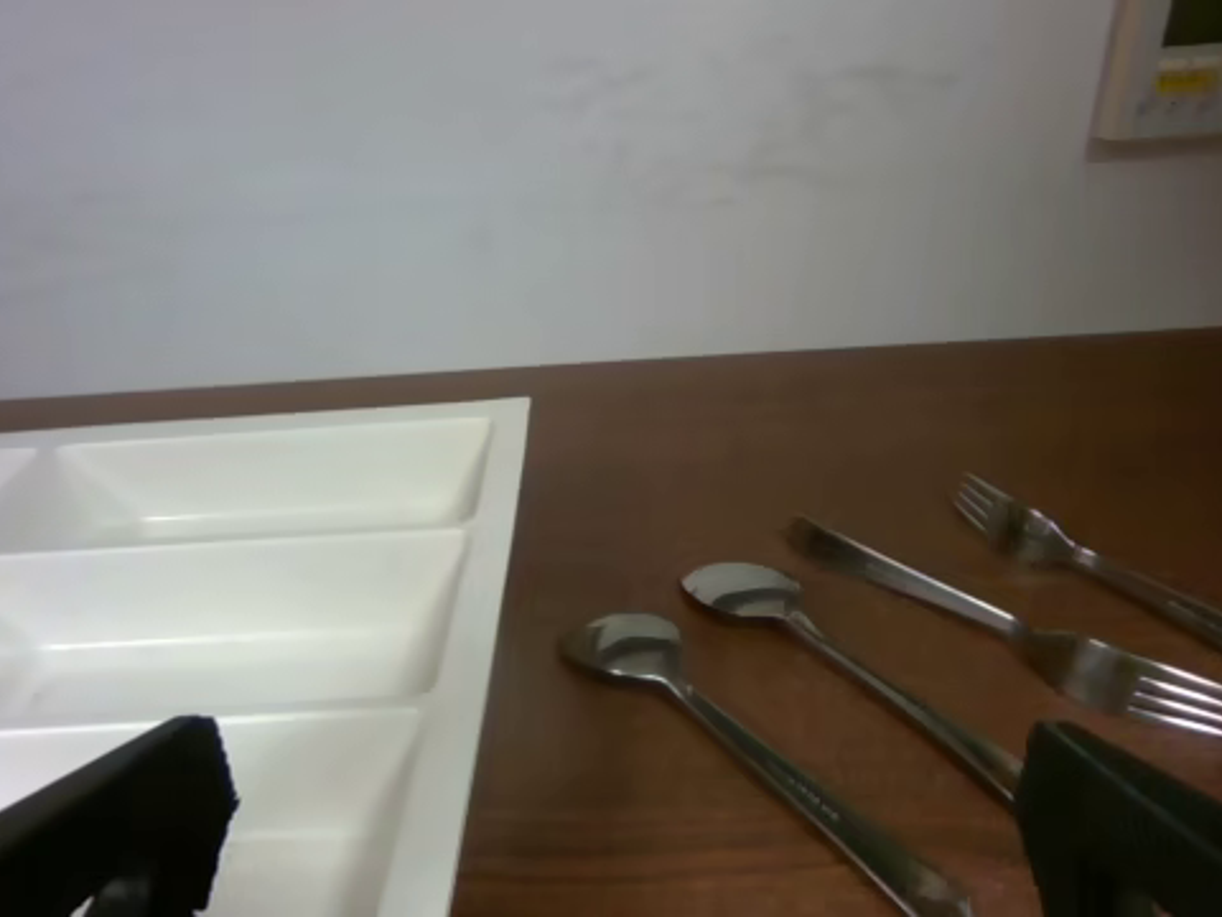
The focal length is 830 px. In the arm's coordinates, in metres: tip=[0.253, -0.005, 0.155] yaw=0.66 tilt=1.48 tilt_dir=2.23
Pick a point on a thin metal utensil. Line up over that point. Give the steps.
Thin metal utensil: at (1139, 689)
Spot straight below the gripper: below the picture
Error right in the picture ≈ 0.192 m
Error up in the picture ≈ 0.164 m
Picture right, in the arm's axes = (cos(yaw), sin(yaw)) = (cos(0.66), sin(0.66)) = (0.790, 0.613)
Picture up, in the arm's axes = (-sin(yaw), cos(yaw)) = (-0.613, 0.790)
Move = error right × picture right + error up × picture up = 0.192 × (0.790, 0.613) + 0.164 × (-0.613, 0.790) = (0.051, 0.247) m
Target = tip + move = (0.253, -0.005) + (0.051, 0.247) = (0.304, 0.242) m
Length of the move = √(0.051² + 0.247²) = 0.252 m
Lined up already (within 0.02 m)? 0.252 ≥ 0.02, so no
